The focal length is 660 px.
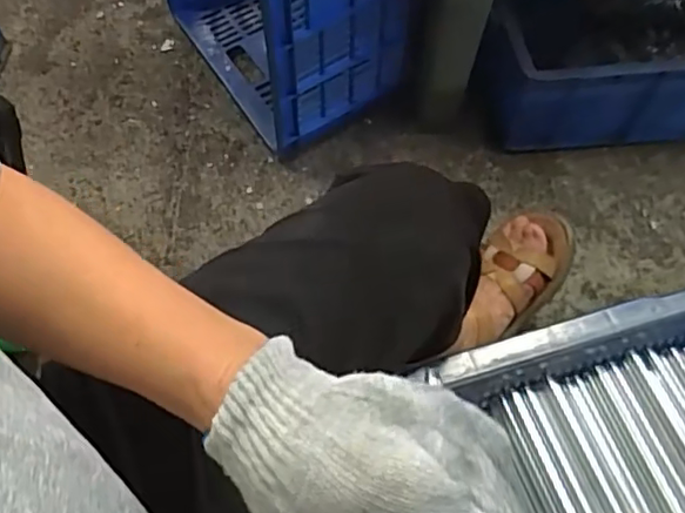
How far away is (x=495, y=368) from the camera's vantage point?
0.501 m

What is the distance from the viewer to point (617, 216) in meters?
0.987

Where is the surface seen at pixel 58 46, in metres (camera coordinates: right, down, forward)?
(-0.535, -0.393, 1.143)

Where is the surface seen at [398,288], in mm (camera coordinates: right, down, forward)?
(32, 17, 422)

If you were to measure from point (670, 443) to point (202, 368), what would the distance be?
1.251 feet

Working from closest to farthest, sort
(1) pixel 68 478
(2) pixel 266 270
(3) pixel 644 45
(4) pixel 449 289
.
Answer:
(1) pixel 68 478, (2) pixel 266 270, (4) pixel 449 289, (3) pixel 644 45

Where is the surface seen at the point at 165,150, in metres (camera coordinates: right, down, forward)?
(-0.289, -0.172, 1.032)

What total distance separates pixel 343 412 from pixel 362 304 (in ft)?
0.490

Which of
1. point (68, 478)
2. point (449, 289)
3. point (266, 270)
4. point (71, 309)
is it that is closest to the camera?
point (68, 478)

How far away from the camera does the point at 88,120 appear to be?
107.5 centimetres

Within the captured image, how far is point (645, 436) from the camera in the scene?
529mm

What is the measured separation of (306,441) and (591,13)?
1.059m

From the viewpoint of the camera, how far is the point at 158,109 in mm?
1080

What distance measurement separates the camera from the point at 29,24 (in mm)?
1180

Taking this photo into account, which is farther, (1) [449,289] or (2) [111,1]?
(2) [111,1]

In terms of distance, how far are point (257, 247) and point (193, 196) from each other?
60.0cm

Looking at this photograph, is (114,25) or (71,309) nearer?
(71,309)

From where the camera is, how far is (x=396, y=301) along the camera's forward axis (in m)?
0.426

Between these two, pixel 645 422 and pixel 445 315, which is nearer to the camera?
pixel 445 315

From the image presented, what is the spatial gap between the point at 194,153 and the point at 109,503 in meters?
0.824

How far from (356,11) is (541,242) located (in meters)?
0.369

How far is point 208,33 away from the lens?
1142 millimetres

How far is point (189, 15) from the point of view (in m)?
1.150
